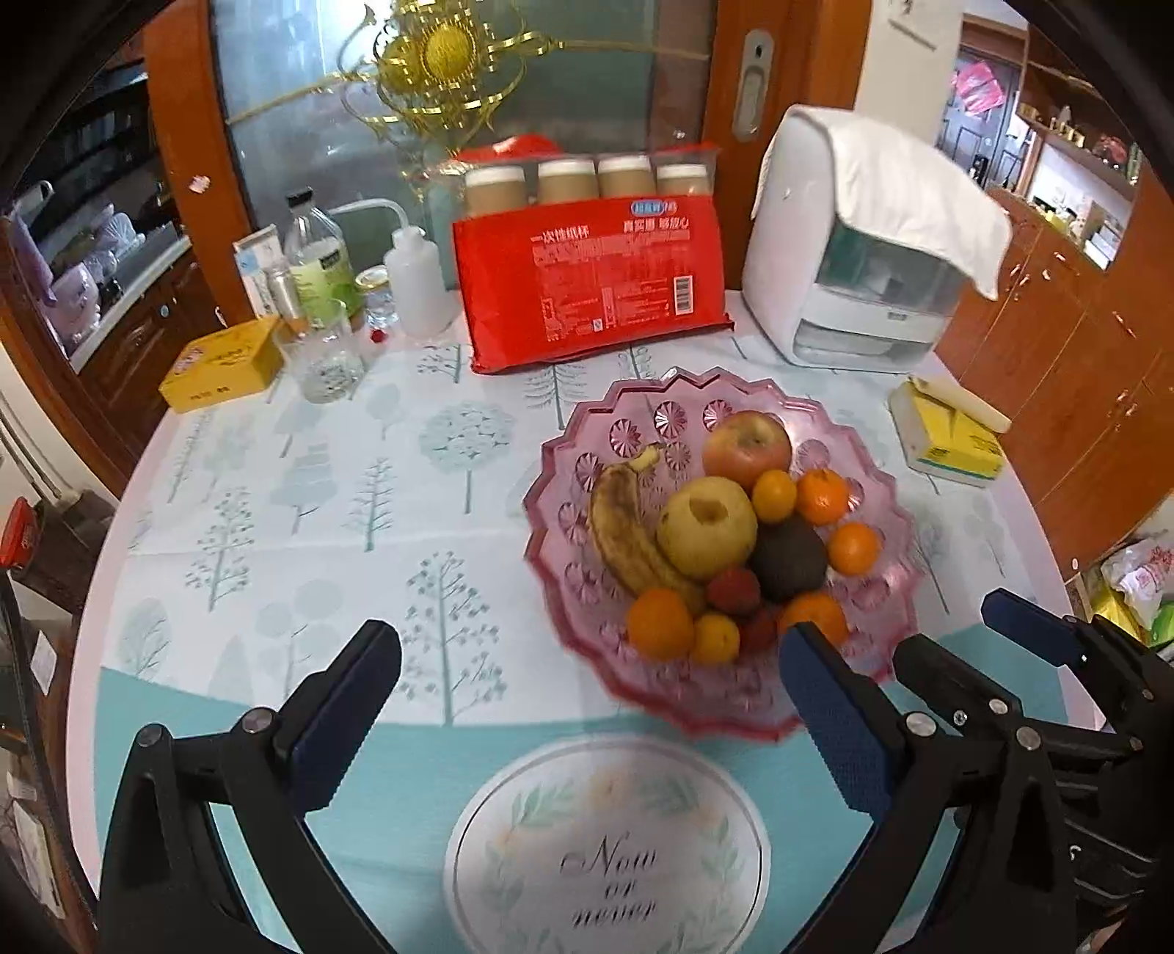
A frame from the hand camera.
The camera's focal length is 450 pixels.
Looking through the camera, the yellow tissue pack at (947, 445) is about thirty-five centimetres away.
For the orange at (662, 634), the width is four centimetres.
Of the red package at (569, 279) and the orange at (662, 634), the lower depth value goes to the orange.
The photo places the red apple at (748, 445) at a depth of thirty centimetres.
